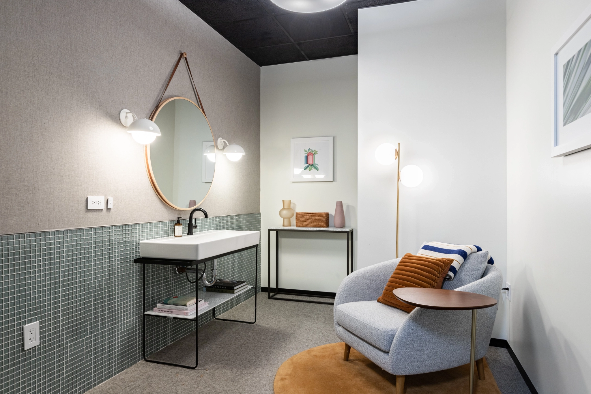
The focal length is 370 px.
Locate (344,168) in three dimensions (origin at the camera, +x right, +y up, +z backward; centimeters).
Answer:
(54, 31, -404)

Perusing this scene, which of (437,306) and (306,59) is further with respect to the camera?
(306,59)

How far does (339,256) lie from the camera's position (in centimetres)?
405

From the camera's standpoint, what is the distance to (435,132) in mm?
2859

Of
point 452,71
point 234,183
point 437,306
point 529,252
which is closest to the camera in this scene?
point 437,306

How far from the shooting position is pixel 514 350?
96.3 inches

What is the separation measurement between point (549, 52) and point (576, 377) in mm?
1466

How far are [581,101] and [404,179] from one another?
1.32 meters

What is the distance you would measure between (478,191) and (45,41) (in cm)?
285

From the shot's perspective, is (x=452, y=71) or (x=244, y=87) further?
(x=244, y=87)

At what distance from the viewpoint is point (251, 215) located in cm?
407

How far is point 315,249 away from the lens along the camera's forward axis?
4.12m

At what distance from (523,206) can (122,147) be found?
8.23 ft

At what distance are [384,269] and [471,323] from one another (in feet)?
2.47

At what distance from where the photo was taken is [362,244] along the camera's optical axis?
119 inches

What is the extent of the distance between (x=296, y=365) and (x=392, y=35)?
257 centimetres

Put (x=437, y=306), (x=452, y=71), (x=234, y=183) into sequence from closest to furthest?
(x=437, y=306)
(x=452, y=71)
(x=234, y=183)

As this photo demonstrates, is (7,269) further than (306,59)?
No

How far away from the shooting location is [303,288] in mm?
4156

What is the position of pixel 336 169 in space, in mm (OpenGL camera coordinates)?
(448, 301, -4074)

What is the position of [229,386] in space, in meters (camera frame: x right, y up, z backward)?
(-0.37, -1.07, -2.10)

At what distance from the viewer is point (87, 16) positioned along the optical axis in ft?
6.84

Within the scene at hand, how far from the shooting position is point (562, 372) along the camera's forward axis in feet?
5.40
